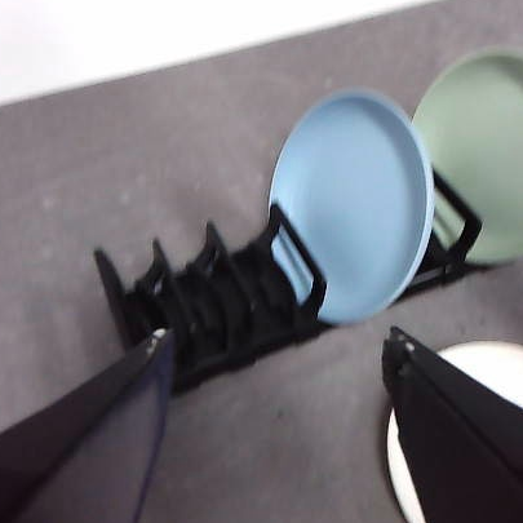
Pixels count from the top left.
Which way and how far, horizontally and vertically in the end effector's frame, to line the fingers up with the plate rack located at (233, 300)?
4.4cm to the left and 18.3cm down
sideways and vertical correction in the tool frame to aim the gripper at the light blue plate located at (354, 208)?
6.9cm to the right and 9.8cm down
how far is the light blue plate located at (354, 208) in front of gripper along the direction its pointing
39.9cm
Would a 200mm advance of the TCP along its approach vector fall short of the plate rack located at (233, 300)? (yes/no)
yes
